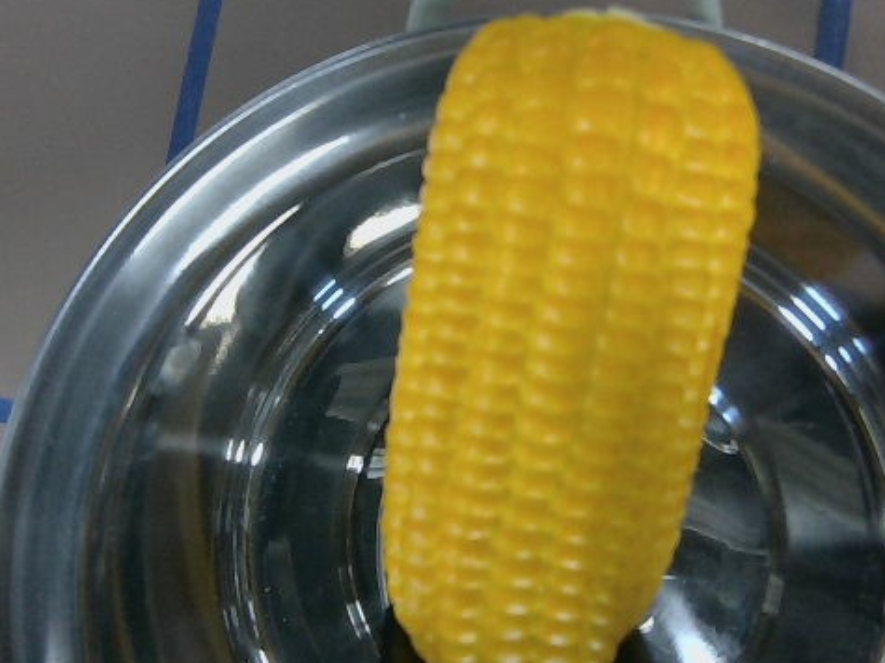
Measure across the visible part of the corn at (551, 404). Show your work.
Physical size ≈ 4.6 cm
Endpoints: (396, 382), (702, 427)
Size in the image = √((702 − 396)² + (427 − 382)²) = 309 px
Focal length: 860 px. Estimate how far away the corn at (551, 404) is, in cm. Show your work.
Distance from the camera = focal length × physical size / size in the image = 860 × 4.6 / 309 = 12.8 cm
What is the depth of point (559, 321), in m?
0.12
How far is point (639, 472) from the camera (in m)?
0.13
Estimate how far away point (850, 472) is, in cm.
22.7
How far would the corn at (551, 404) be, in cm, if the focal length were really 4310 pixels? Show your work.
Distance from the camera = focal length × physical size / size in the image = 4310 × 4.6 / 309 = 64.2 cm
